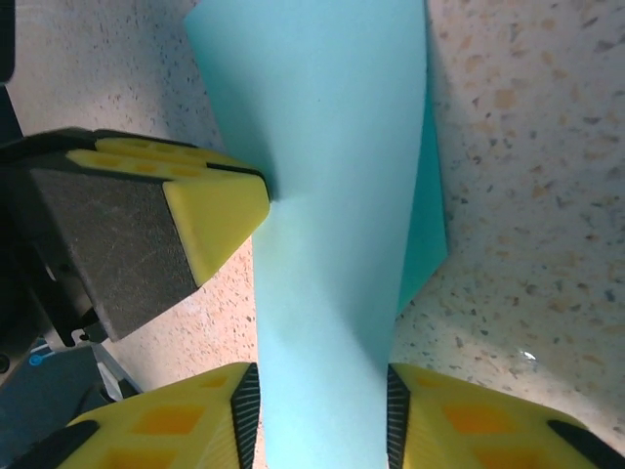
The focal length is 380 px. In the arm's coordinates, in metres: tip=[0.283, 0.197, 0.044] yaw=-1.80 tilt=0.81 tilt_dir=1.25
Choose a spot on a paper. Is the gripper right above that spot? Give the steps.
Paper: at (315, 83)
Going straight down, the gripper lands at: (408, 317)
Offset right in the image ≈ -0.038 m
Offset up in the image ≈ 0.067 m
Image right, in the arm's axes = (cos(yaw), sin(yaw)) = (cos(-1.80), sin(-1.80)) = (-0.227, -0.974)
Image up, in the arm's axes = (-sin(yaw), cos(yaw)) = (0.974, -0.227)
Move = offset right · image right + offset up · image up = -0.038 · (-0.227, -0.974) + 0.067 · (0.974, -0.227) = (0.074, 0.022) m
Goal = tip + move = (0.283, 0.197) + (0.074, 0.022) = (0.357, 0.219) m
Length of the move = √(0.074² + 0.022²) = 0.077 m
Lined up (within 0.02 m)? 0.077 ≥ 0.02, so no
